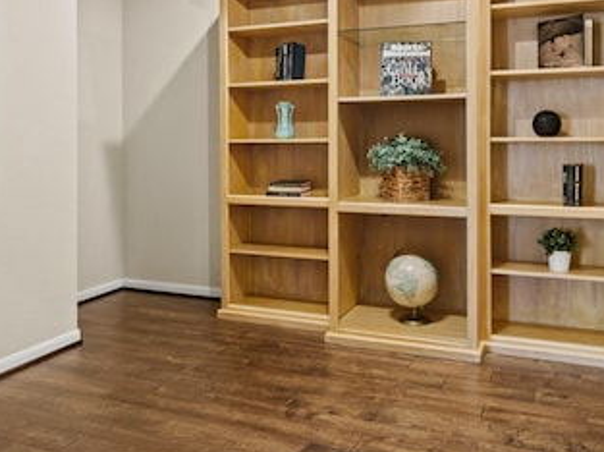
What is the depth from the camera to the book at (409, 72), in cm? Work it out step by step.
Edges: (406, 41), (406, 96)
Physical span parallel to the image plane ≈ 31.1 cm
Span in the image = 96 - 41 = 55 px
Focal length ≈ 560 px
Distance = focal length × physical span / span in the image = 560 × 31.1 / 55 = 316.7 cm
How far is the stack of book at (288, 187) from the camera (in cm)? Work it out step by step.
Edges: (266, 188), (312, 188)
Physical span parallel to the image plane ≈ 29.3 cm
Span in the image = 312 - 266 = 46 px
Distance = focal length × physical span / span in the image = 560 × 29.3 / 46 = 356.7 cm
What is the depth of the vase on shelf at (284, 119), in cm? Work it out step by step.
Edges: (285, 100), (284, 139)
Physical span parallel to the image plane ≈ 24.5 cm
Span in the image = √((285 - 284)² + (139 - 100)²) = 39 px
Distance = focal length × physical span / span in the image = 560 × 24.5 / 39 = 351.8 cm
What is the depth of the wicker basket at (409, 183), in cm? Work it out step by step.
Edges: (379, 185), (432, 185)
Physical span parallel to the image plane ≈ 30.1 cm
Span in the image = 432 - 379 = 53 px
Distance = focal length × physical span / span in the image = 560 × 30.1 / 53 = 318.0 cm
